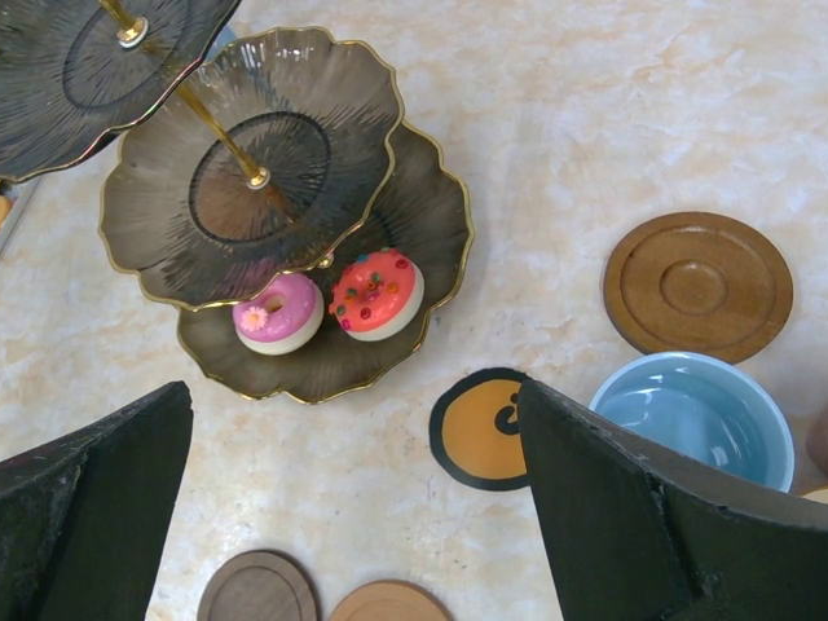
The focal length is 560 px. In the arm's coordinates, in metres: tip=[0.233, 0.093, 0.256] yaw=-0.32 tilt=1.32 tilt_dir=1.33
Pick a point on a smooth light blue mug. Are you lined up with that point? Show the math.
Smooth light blue mug: pixel (678, 397)
Where the gripper would land if lowered straight down: (471, 499)
Gap right in the picture ≈ 0.129 m
Gap up in the picture ≈ 0.050 m
Picture right, in the arm's axes = (cos(yaw), sin(yaw)) = (cos(-0.32), sin(-0.32)) = (0.949, -0.315)
Picture up, in the arm's axes = (-sin(yaw), cos(yaw)) = (0.315, 0.949)
Move = gap right · picture right + gap up · picture up = 0.129 · (0.949, -0.315) + 0.050 · (0.315, 0.949) = (0.138, 0.007) m
Target = tip + move = (0.233, 0.093) + (0.138, 0.007) = (0.371, 0.100) m
Length of the move = √(0.138² + 0.007²) = 0.138 m
Lined up (within 0.02 m)? 0.138 ≥ 0.02, so no
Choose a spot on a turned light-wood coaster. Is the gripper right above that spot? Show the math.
Turned light-wood coaster: pixel (697, 277)
Where the gripper would land if lowered straight down: (471, 499)
Gap right in the picture ≈ 0.161 m
Gap up in the picture ≈ 0.133 m
Picture right, in the arm's axes = (cos(yaw), sin(yaw)) = (cos(-0.32), sin(-0.32)) = (0.949, -0.315)
Picture up, in the arm's axes = (-sin(yaw), cos(yaw)) = (0.315, 0.949)
Move = gap right · picture right + gap up · picture up = 0.161 · (0.949, -0.315) + 0.133 · (0.315, 0.949) = (0.195, 0.076) m
Target = tip + move = (0.233, 0.093) + (0.195, 0.076) = (0.428, 0.169) m
Length of the move = √(0.195² + 0.076²) = 0.209 m
Lined up (within 0.02 m)? 0.209 ≥ 0.02, so no
